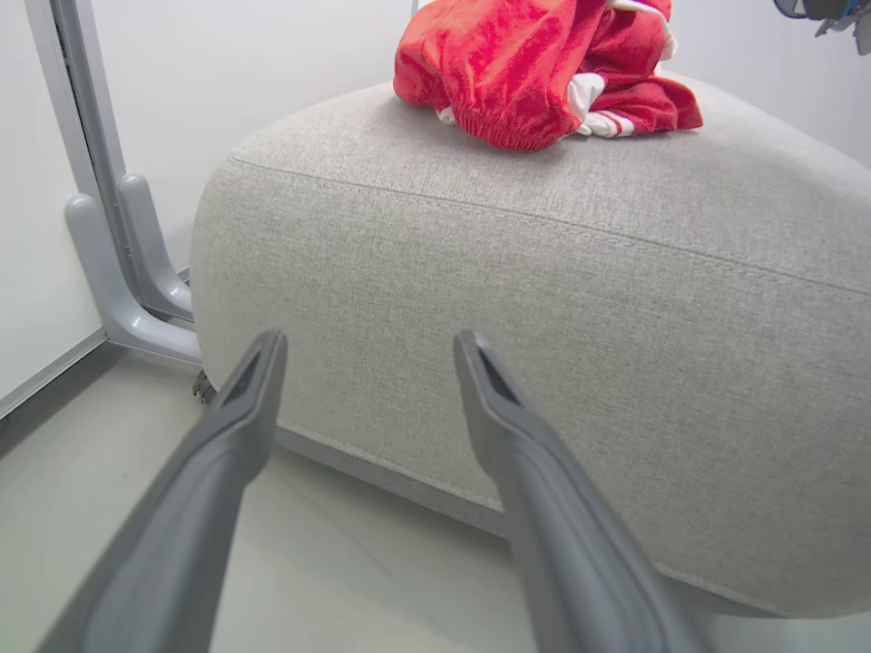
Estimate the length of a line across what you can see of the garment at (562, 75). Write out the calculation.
True size ≈ 18.3 cm
Endpoints: (395, 75), (655, 75)
Size in the image = 655 − 395 = 260 px
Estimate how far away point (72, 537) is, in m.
0.414
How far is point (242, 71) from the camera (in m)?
0.674
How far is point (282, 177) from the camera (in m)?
0.305
